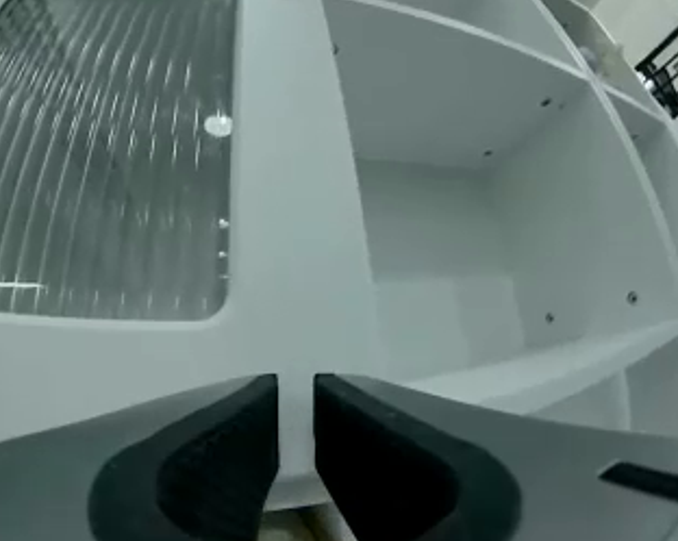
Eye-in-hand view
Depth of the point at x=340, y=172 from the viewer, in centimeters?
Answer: 15.9 centimetres
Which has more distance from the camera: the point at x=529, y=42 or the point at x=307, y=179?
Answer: the point at x=529, y=42
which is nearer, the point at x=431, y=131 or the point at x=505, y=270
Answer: the point at x=431, y=131
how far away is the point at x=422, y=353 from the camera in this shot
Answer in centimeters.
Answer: 43.5 centimetres
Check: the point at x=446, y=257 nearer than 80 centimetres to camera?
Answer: yes
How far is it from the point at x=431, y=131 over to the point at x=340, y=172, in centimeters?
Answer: 34.5 centimetres
